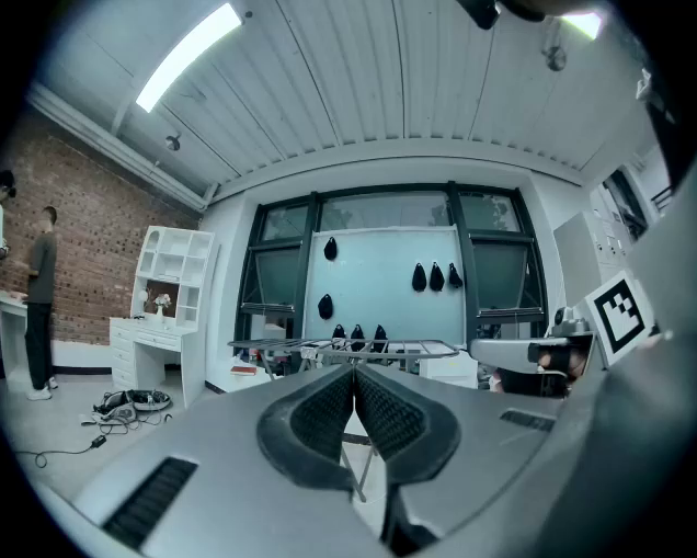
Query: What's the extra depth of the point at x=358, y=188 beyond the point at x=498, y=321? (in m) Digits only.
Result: 0.70
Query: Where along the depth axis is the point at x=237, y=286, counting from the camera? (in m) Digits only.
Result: 1.93
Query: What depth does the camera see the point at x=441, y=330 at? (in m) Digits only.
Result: 1.38
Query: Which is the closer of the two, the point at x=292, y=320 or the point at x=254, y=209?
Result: point at x=292, y=320
